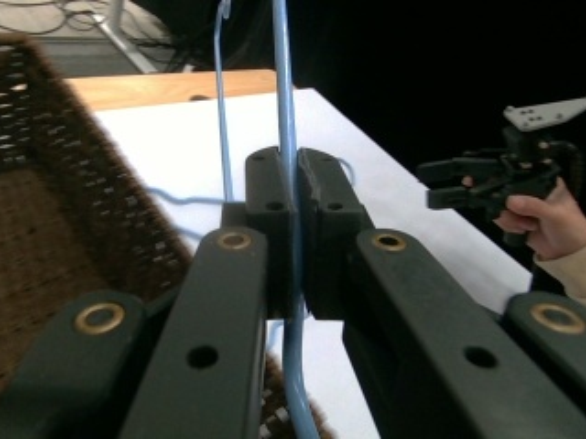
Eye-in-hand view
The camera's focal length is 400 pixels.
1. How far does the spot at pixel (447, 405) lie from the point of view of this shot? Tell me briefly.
50 mm, roughly.
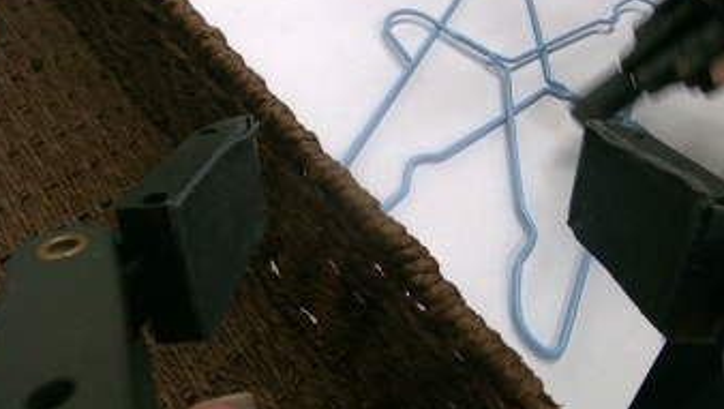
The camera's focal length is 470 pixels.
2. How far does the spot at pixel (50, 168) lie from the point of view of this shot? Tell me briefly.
242 mm, roughly.
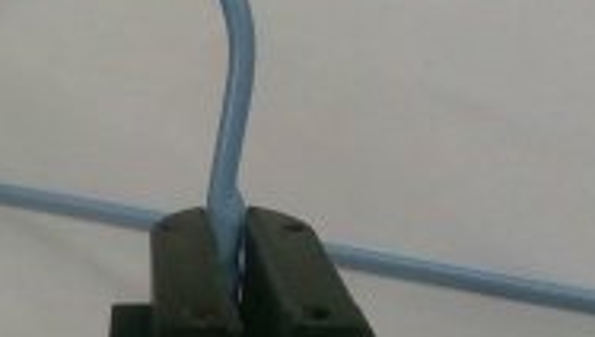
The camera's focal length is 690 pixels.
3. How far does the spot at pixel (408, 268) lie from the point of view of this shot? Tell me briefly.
194 mm, roughly.
